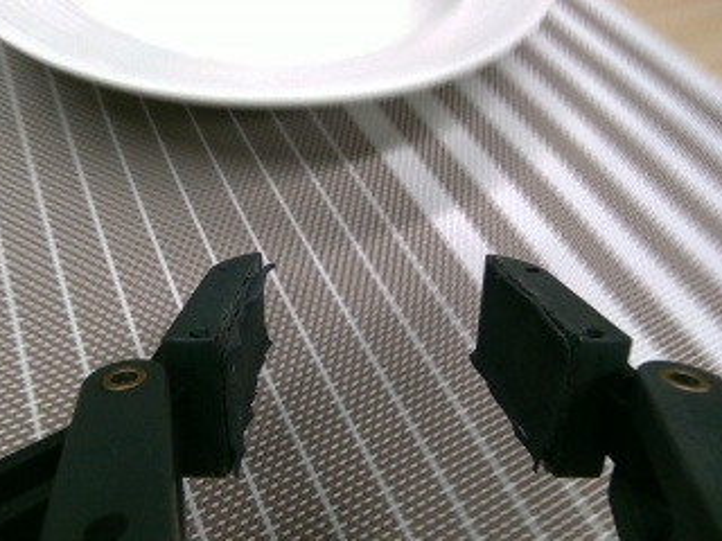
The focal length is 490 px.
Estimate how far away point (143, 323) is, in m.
0.124
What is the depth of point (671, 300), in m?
0.139
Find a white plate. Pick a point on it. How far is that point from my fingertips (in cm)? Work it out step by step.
Where the fingertips would meet: pixel (375, 303), depth ≈ 11.4 cm
White plate: pixel (256, 52), depth ≈ 17.7 cm
Forward = object depth − fingertip depth = 17.7 − 11.4 = 6.3 cm
Right of the fingertips ≈ -3.8 cm
Down from the fingertips ≈ -8.7 cm
Total distance = √(forward² + right² + down²) = √(6.3² + (-3.8)² + (-8.7)²) = 11.4 cm
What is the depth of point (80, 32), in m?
0.139
